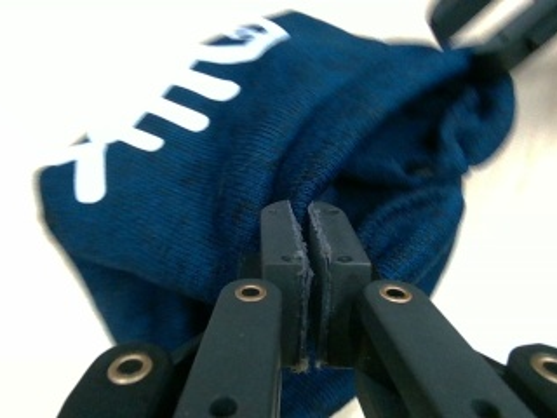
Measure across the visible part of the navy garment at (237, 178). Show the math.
Actual size ≈ 20.1 cm
Edge pixels: (47, 221), (512, 118)
Size in the image = sqrt((512 - 47)^2 + (221 - 118)^2) = 476 px
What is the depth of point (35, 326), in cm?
18.0
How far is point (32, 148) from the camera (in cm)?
24.3
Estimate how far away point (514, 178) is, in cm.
21.2
